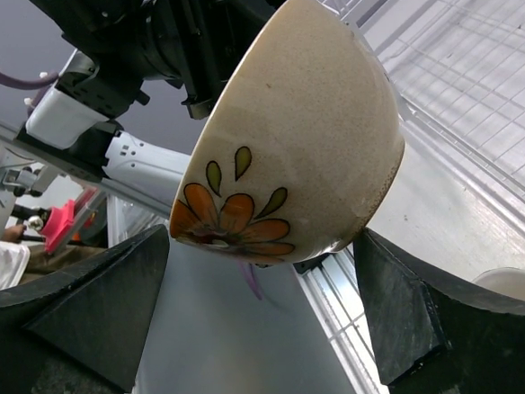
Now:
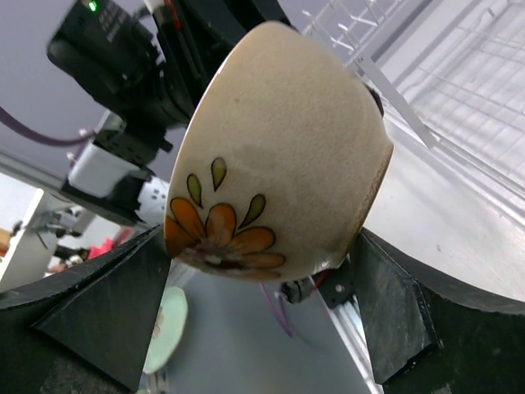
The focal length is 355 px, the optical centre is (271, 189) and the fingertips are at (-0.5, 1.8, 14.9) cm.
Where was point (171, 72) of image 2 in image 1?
[162, 20]
